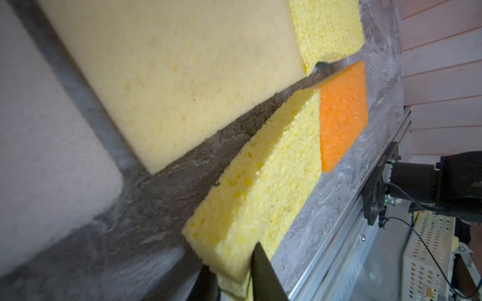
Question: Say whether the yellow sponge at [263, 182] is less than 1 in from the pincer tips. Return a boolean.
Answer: false

